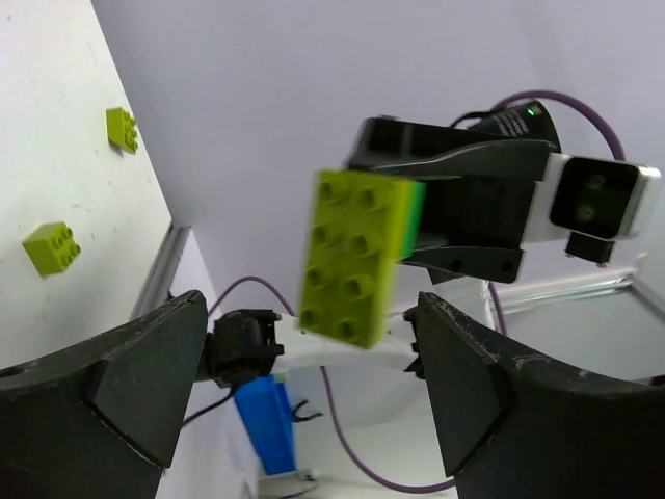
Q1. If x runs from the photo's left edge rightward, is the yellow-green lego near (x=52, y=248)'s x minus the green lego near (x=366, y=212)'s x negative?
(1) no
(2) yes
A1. 2

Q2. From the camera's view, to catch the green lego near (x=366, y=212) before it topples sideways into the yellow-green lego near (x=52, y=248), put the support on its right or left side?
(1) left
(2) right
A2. 1

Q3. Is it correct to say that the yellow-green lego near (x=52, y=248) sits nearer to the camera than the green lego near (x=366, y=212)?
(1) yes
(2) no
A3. 2

